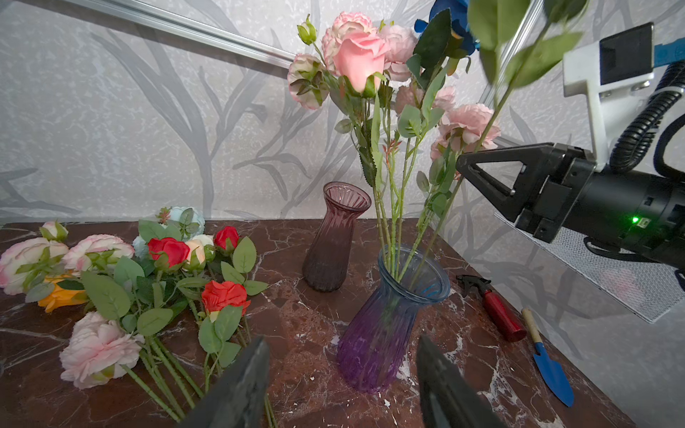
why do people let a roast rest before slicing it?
resting lets the juices settle back into the meat so less runs out when you cut it.

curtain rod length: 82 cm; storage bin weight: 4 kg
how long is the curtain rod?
82 cm

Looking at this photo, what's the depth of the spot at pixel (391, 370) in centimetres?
About 37.3 cm

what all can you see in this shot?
there are artificial-looking flowers, two glass vases, a black robot gripper, a red-handled tool and a small blue trowel on a dark reddish marbled surface.

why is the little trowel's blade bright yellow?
the trowel's blade is actually blue, not yellow.

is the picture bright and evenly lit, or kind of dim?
kind of dim

